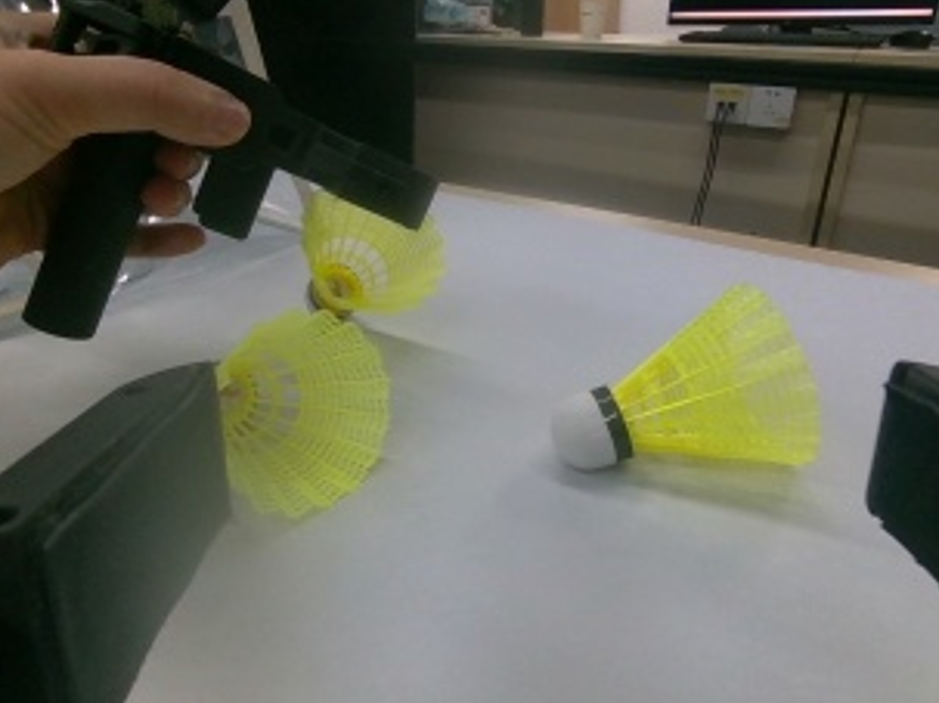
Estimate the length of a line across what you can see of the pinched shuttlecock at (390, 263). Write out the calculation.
Physical span ≈ 6.6 cm
Edge pixels: (302, 241), (440, 276)
Apparent span = √((440 - 302)² + (276 - 241)²) = 142 px
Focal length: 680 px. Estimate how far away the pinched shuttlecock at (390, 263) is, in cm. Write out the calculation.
Distance = focal length × physical span / apparent span = 680 × 6.6 / 142 = 31.6 cm
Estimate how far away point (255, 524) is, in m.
0.209
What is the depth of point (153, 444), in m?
0.072
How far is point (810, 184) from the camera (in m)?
1.457
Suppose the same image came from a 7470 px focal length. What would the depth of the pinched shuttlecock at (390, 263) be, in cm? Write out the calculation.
Distance = focal length × physical span / apparent span = 7470 × 6.6 / 142 = 347.2 cm
